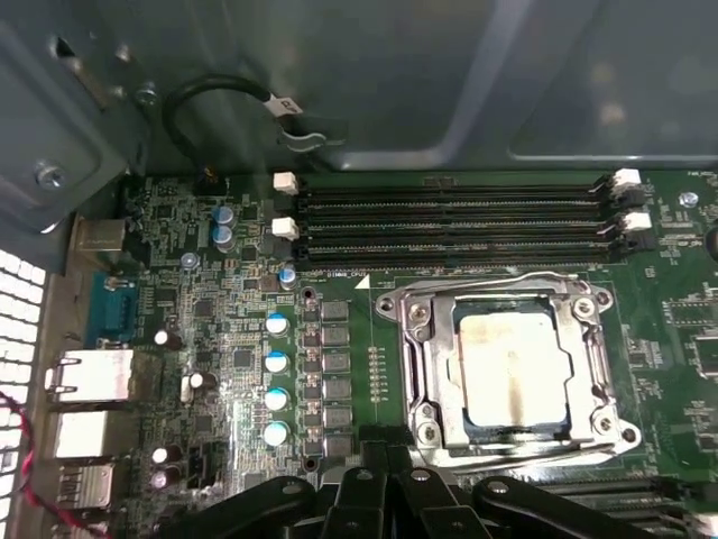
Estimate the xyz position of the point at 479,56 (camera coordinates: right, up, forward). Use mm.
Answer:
(40, 73, 147)

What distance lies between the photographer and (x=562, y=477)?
0.17 metres

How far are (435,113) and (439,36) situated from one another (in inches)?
1.52

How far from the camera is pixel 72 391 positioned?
0.473 ft

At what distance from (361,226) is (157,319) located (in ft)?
0.31

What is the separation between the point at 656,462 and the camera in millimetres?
176

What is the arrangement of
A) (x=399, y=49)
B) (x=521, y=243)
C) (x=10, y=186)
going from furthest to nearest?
(x=521, y=243) > (x=399, y=49) > (x=10, y=186)

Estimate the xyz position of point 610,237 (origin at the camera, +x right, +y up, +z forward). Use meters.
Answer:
(0.112, 0.017, 0.195)

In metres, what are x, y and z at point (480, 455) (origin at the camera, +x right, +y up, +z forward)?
(0.047, -0.070, 0.171)

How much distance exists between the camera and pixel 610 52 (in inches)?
5.67

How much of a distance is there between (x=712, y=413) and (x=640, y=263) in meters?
0.07

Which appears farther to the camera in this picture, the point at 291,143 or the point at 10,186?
the point at 291,143

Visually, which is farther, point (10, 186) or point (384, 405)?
point (384, 405)

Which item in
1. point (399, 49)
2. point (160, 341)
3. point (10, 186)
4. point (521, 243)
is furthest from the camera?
point (521, 243)

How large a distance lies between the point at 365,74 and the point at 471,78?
0.124ft

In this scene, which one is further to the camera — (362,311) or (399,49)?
(362,311)

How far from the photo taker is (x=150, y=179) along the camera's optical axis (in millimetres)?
200

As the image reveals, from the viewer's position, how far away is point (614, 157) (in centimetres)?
20.6

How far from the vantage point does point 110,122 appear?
0.14 m

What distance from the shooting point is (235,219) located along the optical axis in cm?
19.3

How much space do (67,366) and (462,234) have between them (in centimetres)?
16.0

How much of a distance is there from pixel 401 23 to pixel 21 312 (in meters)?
0.15

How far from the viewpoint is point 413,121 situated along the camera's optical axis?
18.0 cm
